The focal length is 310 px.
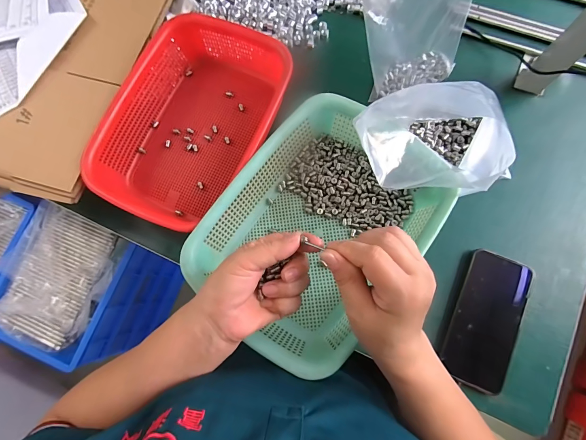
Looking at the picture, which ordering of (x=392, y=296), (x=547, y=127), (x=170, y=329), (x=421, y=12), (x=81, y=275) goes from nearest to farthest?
1. (x=392, y=296)
2. (x=170, y=329)
3. (x=421, y=12)
4. (x=547, y=127)
5. (x=81, y=275)

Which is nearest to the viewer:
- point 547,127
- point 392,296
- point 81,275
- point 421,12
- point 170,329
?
point 392,296

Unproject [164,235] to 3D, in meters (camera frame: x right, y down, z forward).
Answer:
(-0.198, 0.023, 0.471)

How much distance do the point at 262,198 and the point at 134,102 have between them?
0.230 metres

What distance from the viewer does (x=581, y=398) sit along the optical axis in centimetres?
98.4

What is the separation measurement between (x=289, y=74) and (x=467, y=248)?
12.94 inches

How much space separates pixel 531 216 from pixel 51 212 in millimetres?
1028

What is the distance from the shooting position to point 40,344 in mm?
765

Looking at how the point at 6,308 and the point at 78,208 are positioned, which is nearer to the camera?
the point at 78,208

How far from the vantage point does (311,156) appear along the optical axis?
43.1 cm

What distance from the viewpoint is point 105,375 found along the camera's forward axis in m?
0.311

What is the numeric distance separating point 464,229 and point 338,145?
0.205 meters

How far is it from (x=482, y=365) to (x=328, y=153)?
1.071 ft

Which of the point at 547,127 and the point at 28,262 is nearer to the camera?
the point at 547,127

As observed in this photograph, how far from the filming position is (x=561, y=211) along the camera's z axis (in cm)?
41.5

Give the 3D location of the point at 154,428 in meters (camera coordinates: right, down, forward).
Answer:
(-0.101, 0.151, 0.223)

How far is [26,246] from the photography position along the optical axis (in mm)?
807

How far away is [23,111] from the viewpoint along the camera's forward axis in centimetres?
42.2

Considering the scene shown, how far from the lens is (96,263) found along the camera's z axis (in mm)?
786

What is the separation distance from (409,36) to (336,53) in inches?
4.71

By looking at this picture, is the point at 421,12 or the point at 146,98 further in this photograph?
the point at 146,98

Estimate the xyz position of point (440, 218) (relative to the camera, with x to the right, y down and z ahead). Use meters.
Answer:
(0.165, -0.002, 0.344)

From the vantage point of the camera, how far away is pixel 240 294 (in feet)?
0.914
